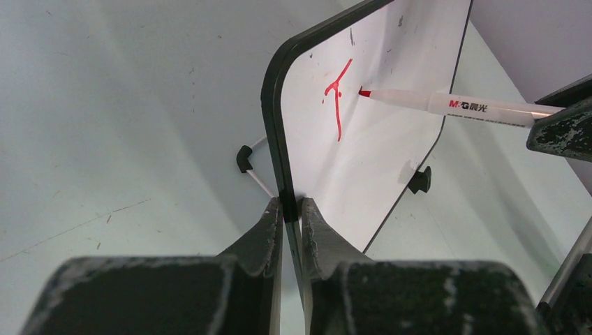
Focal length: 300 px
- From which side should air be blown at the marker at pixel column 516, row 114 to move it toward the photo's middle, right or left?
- right
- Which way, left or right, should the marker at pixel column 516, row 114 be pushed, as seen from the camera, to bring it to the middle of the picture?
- left
